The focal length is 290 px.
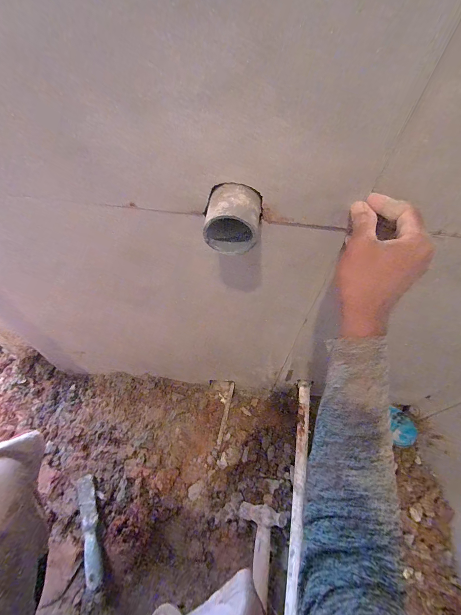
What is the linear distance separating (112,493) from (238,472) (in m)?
0.280

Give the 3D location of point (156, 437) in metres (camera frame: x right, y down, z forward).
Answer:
(-0.177, 0.310, 0.690)

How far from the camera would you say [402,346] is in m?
0.829

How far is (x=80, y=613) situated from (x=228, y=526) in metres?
0.307

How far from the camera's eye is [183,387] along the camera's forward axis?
826mm

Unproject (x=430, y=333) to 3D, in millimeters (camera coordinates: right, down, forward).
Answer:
(519, 68, 749)

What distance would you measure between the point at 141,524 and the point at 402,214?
0.729m

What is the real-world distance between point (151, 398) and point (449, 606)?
2.475 ft

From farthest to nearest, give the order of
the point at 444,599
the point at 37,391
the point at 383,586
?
the point at 37,391
the point at 444,599
the point at 383,586

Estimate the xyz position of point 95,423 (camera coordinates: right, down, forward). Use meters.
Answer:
(-0.326, 0.280, 0.698)

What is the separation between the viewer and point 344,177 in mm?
294

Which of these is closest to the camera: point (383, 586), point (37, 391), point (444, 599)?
point (383, 586)

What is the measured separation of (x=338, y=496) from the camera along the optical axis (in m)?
0.274

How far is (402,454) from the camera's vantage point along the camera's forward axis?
762 mm

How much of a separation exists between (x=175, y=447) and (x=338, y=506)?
0.494 meters

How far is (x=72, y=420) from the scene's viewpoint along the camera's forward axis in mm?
700

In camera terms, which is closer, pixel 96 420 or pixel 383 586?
pixel 383 586

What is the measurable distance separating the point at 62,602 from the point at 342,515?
61.7 cm

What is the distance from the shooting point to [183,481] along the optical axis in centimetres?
65.8

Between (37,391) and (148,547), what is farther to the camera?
(37,391)

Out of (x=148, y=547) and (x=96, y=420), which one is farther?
(x=96, y=420)

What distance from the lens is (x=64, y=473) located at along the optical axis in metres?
0.635

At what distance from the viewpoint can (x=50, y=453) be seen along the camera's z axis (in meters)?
0.649
